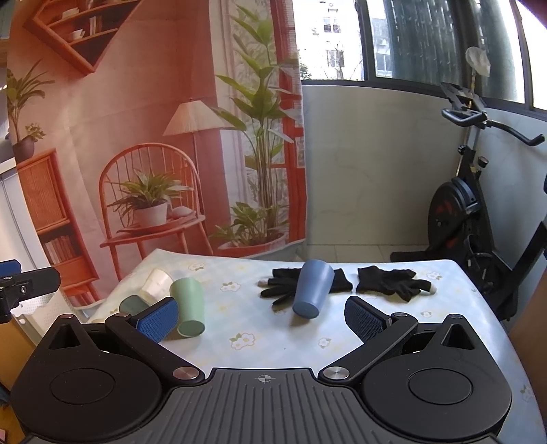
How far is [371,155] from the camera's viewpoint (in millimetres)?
1272

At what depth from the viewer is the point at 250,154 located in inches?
39.68

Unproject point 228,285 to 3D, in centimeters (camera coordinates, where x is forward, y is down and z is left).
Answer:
(57.4, 10.6, 7.6)

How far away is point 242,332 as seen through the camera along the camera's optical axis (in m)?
0.446

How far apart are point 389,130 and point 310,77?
0.536 m

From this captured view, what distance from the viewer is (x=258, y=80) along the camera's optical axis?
0.880 metres

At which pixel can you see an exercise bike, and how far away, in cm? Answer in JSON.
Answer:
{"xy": [475, 212], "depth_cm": 80.9}

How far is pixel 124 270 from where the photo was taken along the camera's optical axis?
0.970 m

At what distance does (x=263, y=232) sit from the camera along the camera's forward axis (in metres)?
1.180

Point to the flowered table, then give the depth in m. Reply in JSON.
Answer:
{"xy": [274, 338], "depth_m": 0.427}

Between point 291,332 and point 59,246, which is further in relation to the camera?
point 59,246

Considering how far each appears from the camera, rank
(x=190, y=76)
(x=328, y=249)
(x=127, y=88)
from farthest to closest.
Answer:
1. (x=328, y=249)
2. (x=190, y=76)
3. (x=127, y=88)

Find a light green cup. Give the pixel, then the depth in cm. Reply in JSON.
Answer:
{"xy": [188, 311], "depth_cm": 43.0}

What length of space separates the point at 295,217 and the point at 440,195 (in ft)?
2.690

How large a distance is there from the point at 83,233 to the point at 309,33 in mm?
1527

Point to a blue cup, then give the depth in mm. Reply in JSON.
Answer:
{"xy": [313, 289], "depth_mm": 458}

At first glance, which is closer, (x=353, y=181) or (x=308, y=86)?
(x=308, y=86)

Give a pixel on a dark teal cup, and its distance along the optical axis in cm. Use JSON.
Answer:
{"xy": [132, 304], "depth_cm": 44.2}

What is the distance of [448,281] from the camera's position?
1.602 ft

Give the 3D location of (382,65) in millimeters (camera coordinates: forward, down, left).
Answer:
(1116, -1016, -708)

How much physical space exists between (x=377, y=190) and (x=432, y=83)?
0.869 m

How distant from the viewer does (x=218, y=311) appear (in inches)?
19.56

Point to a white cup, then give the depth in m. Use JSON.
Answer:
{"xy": [156, 280], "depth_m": 0.516}
